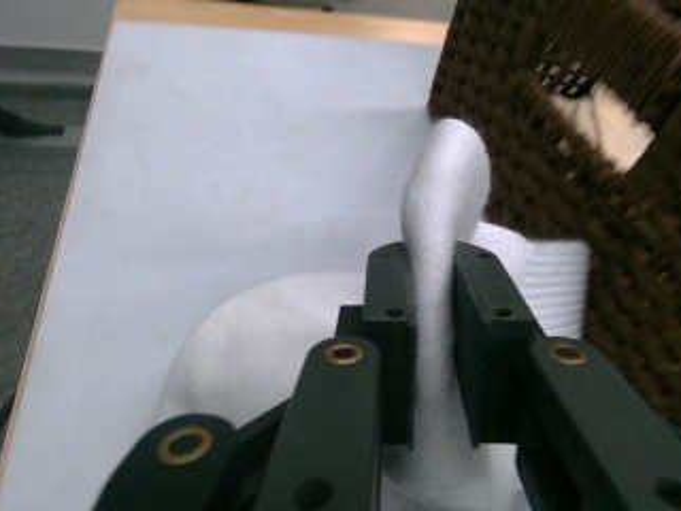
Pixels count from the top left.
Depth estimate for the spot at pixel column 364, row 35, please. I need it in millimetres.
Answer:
407 mm
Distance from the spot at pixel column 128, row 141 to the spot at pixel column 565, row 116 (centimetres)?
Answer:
22.2 cm
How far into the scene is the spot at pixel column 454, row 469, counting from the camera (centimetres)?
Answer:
9.0 cm
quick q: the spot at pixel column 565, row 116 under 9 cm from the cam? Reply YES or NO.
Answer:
NO
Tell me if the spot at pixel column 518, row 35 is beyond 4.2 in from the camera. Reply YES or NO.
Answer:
YES
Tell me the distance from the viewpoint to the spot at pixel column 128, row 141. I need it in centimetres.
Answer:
26.0 cm
